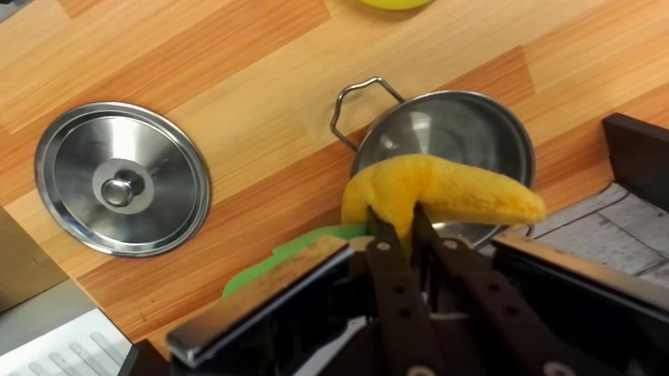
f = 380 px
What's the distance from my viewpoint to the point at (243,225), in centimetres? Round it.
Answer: 25 centimetres from the camera.
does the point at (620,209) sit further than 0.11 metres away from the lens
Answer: Yes
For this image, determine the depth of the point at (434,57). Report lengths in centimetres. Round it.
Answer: Estimated at 21 centimetres.
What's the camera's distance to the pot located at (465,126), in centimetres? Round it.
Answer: Estimated at 22 centimetres.
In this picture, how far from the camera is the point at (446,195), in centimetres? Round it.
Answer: I'd say 16 centimetres.
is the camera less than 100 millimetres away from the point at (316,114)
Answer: No
